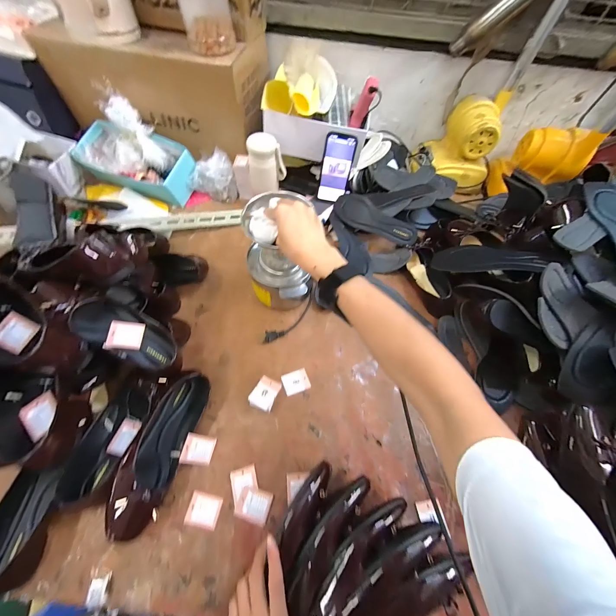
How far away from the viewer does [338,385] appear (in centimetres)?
52.9

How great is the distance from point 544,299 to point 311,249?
39.7 centimetres

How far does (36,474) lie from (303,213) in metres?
0.59

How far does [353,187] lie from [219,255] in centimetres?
43.8

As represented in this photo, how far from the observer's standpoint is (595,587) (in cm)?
13.9

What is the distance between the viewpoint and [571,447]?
36.0cm

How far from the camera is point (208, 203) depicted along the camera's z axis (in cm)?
75.8

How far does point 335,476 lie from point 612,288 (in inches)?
21.97

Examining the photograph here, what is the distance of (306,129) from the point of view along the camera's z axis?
656mm

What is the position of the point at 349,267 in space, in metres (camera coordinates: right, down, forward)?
(0.103, -0.101, 0.669)

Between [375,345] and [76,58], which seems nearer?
[375,345]

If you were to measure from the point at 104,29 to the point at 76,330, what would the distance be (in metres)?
0.68

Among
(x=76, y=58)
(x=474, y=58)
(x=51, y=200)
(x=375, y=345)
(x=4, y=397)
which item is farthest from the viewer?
(x=474, y=58)

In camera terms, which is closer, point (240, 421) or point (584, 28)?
point (240, 421)

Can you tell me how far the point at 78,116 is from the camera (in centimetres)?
75.4

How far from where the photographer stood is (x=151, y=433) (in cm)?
43.6

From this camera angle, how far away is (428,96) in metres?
0.82

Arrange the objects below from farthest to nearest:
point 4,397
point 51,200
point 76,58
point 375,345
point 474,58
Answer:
point 474,58 → point 76,58 → point 51,200 → point 4,397 → point 375,345

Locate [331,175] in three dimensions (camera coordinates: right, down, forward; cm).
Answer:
(6.3, -35.2, 71.2)

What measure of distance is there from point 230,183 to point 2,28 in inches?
23.52

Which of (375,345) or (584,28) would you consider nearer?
(375,345)

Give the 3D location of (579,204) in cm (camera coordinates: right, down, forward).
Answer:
(54.3, -20.8, 53.5)

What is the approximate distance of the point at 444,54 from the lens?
2.389 feet
